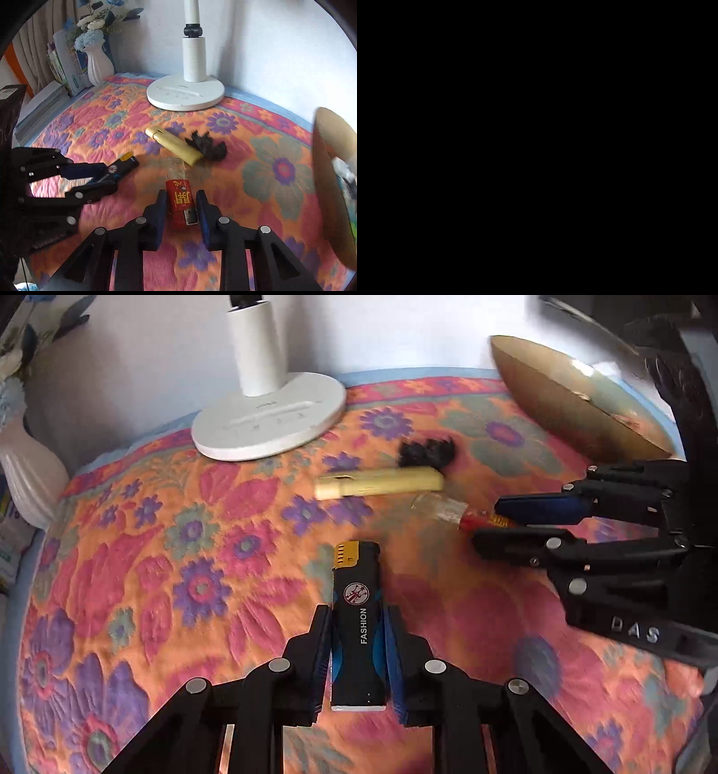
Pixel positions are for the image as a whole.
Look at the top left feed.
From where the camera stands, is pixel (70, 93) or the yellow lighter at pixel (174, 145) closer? yellow lighter at pixel (174, 145)
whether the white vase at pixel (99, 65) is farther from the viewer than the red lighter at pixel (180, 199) yes
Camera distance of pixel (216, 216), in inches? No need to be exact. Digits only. 3
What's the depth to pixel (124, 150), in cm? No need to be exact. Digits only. 18
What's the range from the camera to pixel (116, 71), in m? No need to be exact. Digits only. 0.46
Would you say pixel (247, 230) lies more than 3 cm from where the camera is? yes
